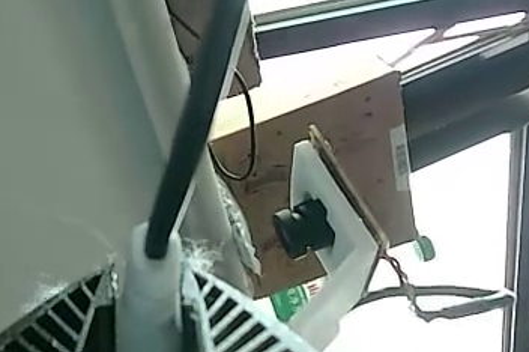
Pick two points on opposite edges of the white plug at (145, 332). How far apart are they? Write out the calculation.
Actual size ~ 1.1 cm
Endpoints: (115, 331), (180, 335)
Apparent size = sqrt((180 - 115)**2 + (335 - 331)**2) = 65 px
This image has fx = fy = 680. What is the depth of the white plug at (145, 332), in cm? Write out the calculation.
Depth = focal length * actual size / apparent size = 680 * 1.1 / 65 = 11.5 cm
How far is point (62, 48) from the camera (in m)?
0.435
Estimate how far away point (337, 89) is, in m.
0.562
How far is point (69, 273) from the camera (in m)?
0.557
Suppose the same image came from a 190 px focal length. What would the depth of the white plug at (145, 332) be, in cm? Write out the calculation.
Depth = focal length * actual size / apparent size = 190 * 1.1 / 65 = 3.2 cm
